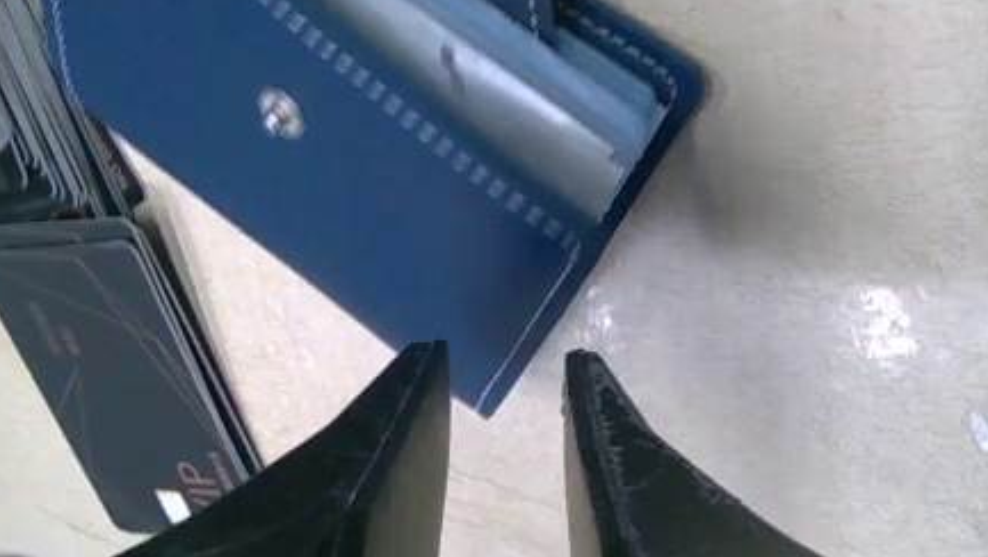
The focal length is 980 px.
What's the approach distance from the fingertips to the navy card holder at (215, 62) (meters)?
about 0.036 meters
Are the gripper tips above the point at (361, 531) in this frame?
yes
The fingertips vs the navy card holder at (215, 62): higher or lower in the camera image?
lower
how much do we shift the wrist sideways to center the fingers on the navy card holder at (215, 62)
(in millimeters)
left 45 millimeters
